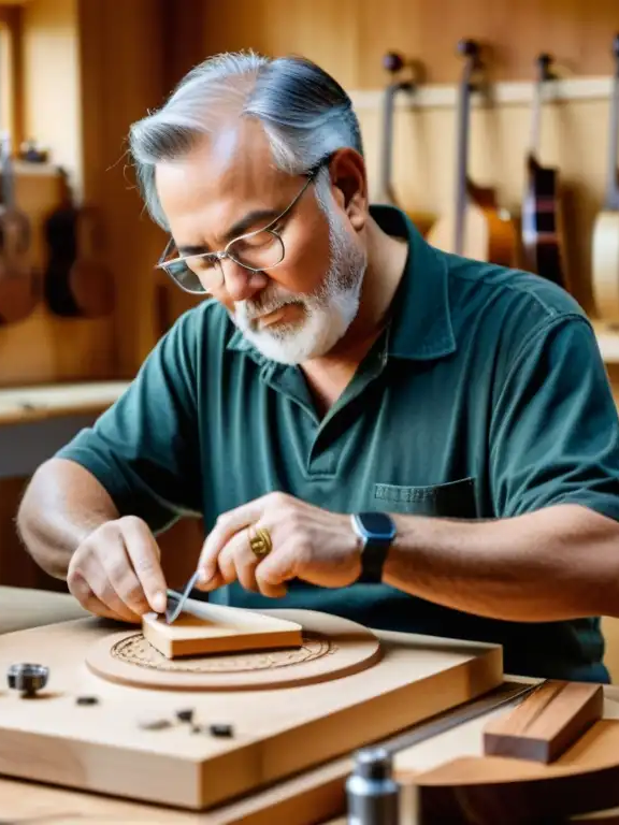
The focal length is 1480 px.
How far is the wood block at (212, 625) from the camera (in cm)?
150.4
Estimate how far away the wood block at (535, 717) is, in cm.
126.2
